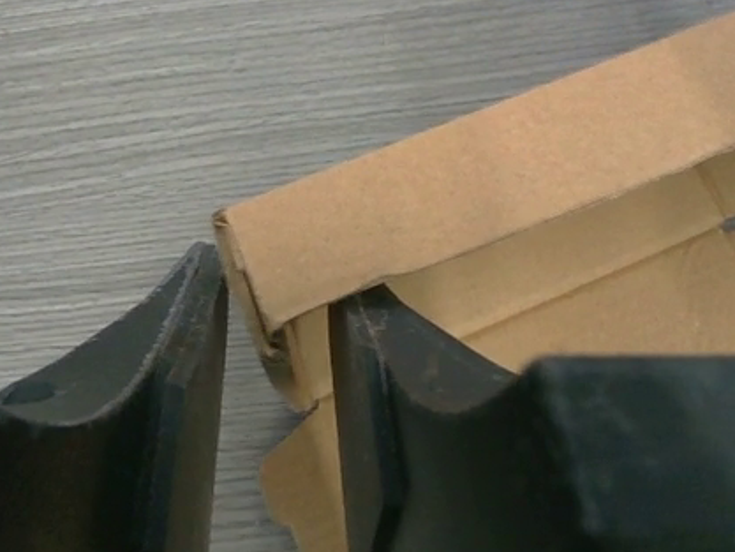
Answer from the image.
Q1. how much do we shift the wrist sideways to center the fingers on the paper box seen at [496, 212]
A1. 3.6 cm to the right

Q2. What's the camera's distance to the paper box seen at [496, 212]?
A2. 11.1 cm

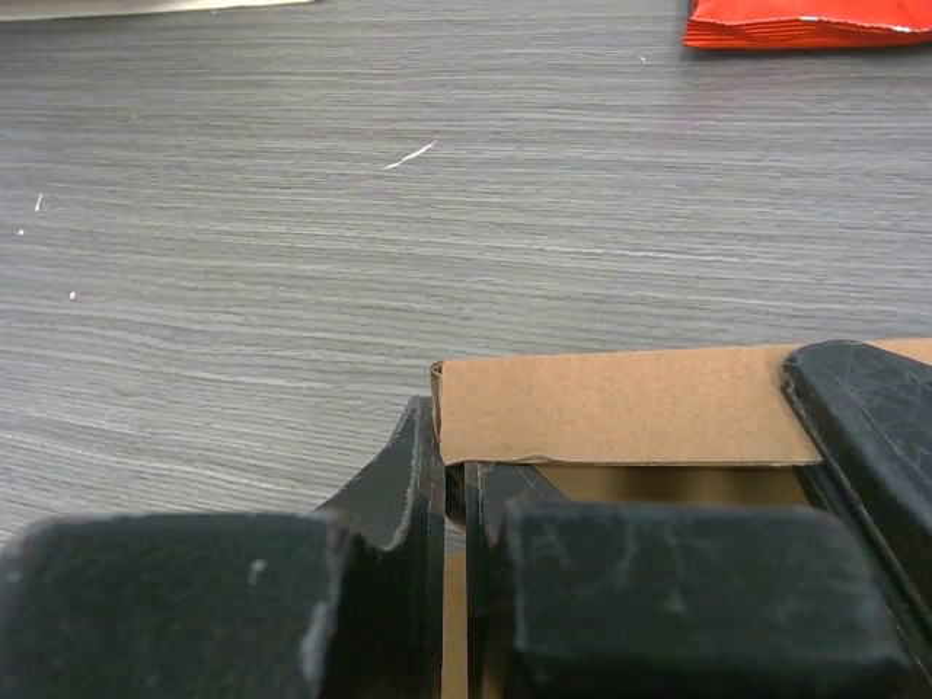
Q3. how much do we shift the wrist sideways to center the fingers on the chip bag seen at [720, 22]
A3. 10.6 cm to the right

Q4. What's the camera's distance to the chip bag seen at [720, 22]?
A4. 22.6 cm

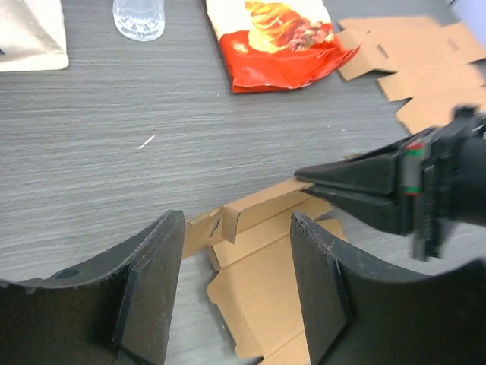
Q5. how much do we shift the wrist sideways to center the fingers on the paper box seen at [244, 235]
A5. 0.4 cm to the right

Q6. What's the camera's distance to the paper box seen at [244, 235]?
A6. 30.0 cm

